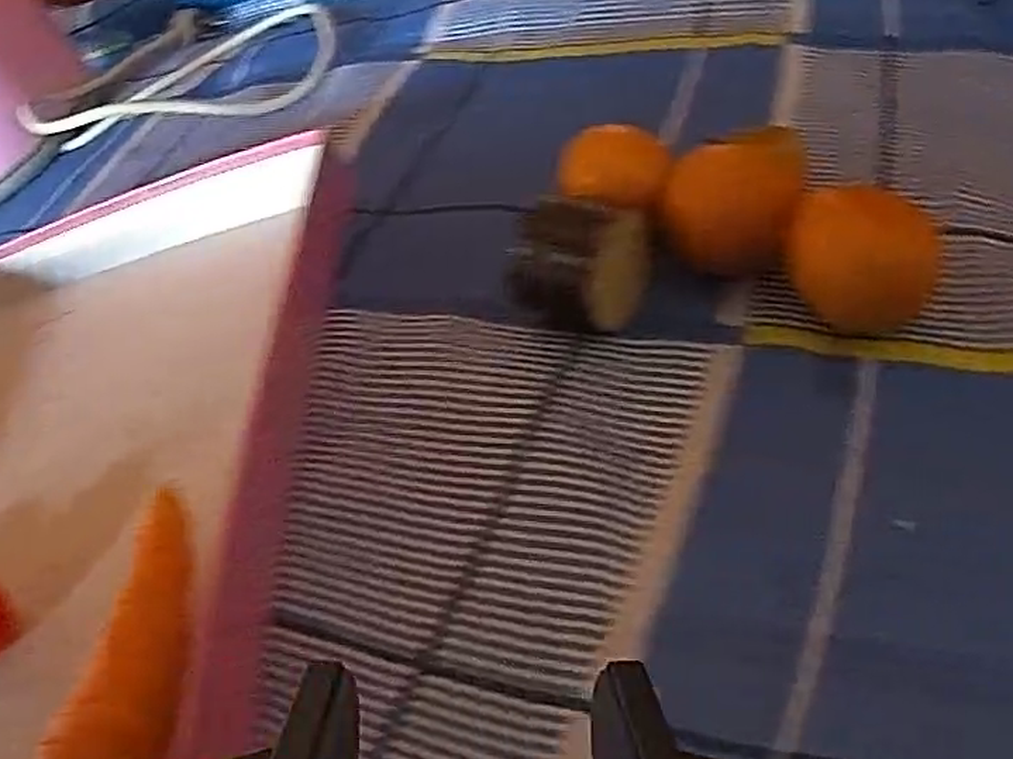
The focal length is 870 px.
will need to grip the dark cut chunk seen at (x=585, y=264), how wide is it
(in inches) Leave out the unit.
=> 1.5
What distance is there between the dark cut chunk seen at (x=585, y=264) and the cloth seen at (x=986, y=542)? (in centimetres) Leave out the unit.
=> 11.8
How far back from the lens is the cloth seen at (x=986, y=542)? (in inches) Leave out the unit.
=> 6.3
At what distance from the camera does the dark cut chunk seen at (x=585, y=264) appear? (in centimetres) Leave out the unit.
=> 21.5
